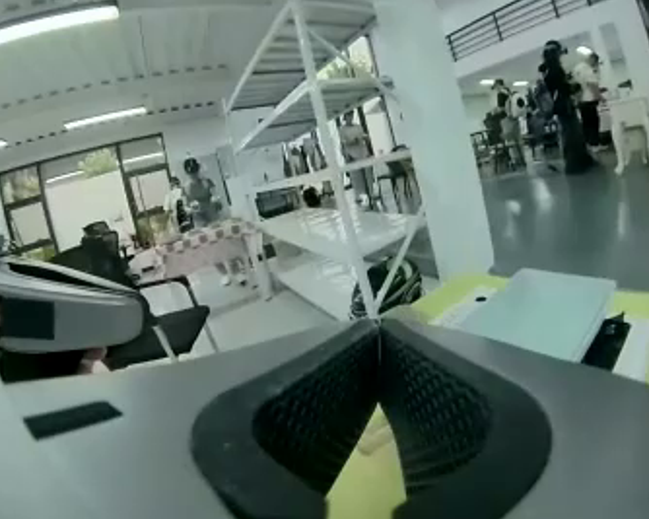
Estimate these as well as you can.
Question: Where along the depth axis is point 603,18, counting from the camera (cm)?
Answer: 249.1cm.

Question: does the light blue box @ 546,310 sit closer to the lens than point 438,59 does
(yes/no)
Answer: Yes.

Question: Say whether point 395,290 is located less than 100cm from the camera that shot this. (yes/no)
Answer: No.

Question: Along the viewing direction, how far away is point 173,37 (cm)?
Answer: 257.2cm.

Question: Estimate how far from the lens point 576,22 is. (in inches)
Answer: 115.6in.

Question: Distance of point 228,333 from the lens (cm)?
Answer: 240.3cm.

